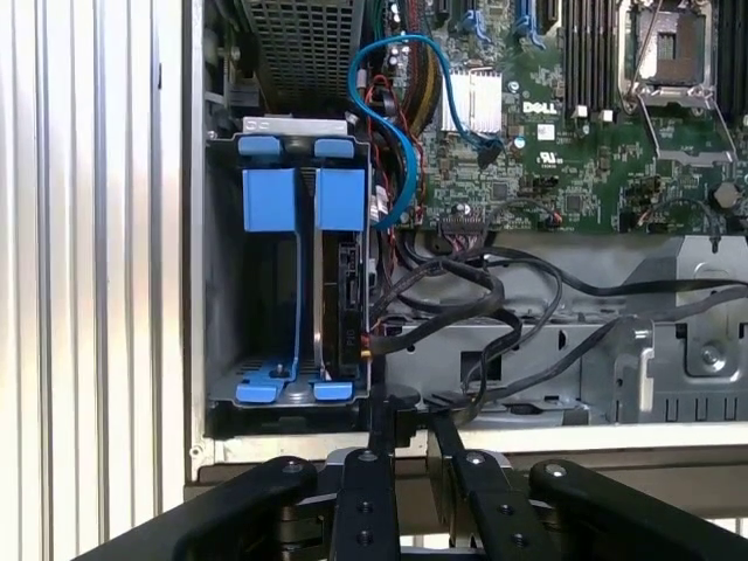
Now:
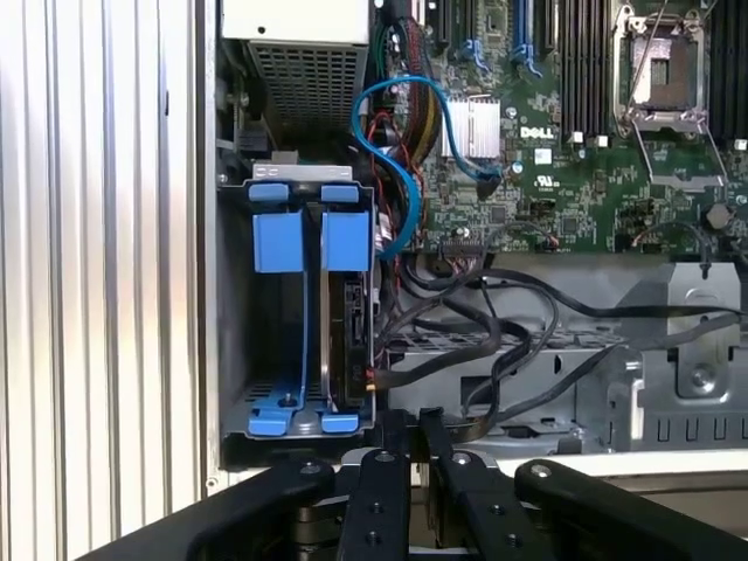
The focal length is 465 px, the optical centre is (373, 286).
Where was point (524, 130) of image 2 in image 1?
[526, 105]
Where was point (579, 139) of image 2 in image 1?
[583, 113]
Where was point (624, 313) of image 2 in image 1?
[631, 290]
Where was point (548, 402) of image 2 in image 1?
[552, 378]
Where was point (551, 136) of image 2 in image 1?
[554, 111]
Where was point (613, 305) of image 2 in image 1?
[618, 284]
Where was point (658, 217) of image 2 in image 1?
[664, 196]
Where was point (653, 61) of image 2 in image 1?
[660, 35]
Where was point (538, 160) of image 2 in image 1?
[540, 136]
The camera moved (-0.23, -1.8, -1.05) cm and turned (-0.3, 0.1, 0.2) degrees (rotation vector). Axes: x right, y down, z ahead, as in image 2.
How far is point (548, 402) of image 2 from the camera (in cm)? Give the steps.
Same point in image 1: (552, 378)
Lens distortion: small
Corrected for the turn = (552, 378) rotated by (0.3, -0.1, -0.2) degrees = (551, 375)
Disparity in y = 375 - 402 = -27 px
Pixels from centre = 375 - 286 = 89 px
Depth = (focal length · move down - pixels from centre · move ahead) / disparity = (465 · (-1.8) - 89 · (-1.05)) / (-27) = (-837 - (-93.45)) / (-27) = -743.55 / (-27) = 27.5 cm
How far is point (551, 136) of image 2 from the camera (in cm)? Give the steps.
Same point in image 1: (554, 111)
Lens distortion: small
Corrected for the turn = (554, 111) rotated by (0.3, -0.1, -0.2) degrees = (553, 108)
Disparity in y = 108 - 136 = -28 px
Pixels from centre = 108 - 286 = -178 px
Depth = (focal length · move down - pixels from centre · move ahead) / disparity = (465 · (-1.8) - (-178) · (-1.05)) / (-28) = (-837 - 186.9) / (-28) = -1023.9 / (-28) = 36.6 cm
